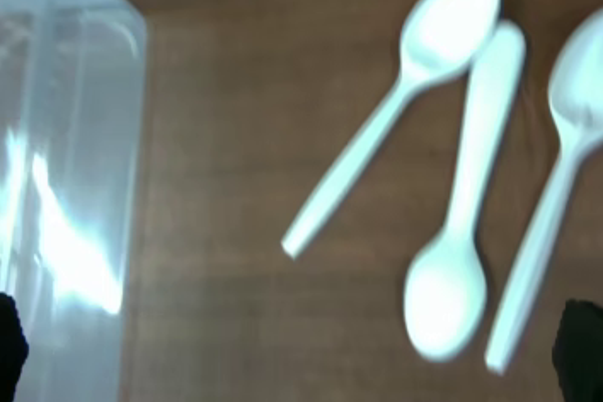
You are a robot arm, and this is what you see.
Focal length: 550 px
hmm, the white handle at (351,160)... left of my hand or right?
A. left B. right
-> B
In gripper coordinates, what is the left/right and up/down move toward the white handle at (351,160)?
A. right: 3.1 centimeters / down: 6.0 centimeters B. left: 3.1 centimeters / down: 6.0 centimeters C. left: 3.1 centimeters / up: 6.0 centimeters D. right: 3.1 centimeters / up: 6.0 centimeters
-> A
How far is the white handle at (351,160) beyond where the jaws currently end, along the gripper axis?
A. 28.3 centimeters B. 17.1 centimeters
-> B
